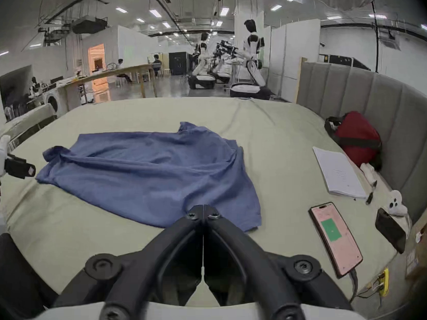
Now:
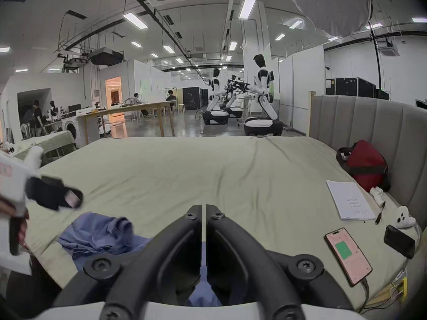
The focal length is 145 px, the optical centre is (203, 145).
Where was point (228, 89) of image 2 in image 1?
[216, 54]
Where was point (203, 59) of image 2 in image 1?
[192, 23]
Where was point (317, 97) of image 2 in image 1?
[307, 63]
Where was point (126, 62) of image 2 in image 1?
[109, 29]
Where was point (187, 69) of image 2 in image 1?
[175, 34]
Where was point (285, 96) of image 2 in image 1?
[275, 65]
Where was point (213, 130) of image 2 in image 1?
[198, 94]
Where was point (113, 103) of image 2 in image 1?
[94, 70]
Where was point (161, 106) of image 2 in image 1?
[144, 68]
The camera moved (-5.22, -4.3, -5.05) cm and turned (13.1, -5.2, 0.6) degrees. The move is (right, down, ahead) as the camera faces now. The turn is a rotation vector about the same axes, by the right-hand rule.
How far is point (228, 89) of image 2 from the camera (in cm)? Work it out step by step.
In image 1: (216, 54)
Lens distortion: too large to triangulate
Depth: about 359.1 cm
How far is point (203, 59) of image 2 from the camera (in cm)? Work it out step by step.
In image 1: (192, 23)
Lens distortion: too large to triangulate
Depth: about 742.8 cm
